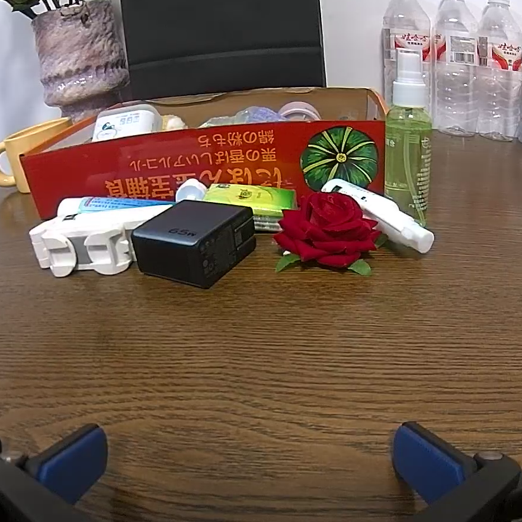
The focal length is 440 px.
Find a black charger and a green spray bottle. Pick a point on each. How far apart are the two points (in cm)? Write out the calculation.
Black charger: pixel (193, 245), depth ≈ 23.7 cm
Green spray bottle: pixel (409, 147), depth ≈ 25.5 cm
Offset in the image plane ≈ 15.1 cm
Depth offset = 25.5 − 23.7 = 1.8 cm
Total distance = √(offset in the image plane² + depth offset²) = √(15.1² + 1.8²) = 15.2 cm
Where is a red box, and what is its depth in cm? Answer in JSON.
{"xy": [205, 159], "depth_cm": 32.3}
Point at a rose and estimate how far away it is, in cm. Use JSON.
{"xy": [326, 233], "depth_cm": 25.0}
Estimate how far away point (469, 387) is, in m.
0.17
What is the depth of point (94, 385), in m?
0.20
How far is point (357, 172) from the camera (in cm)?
31.1
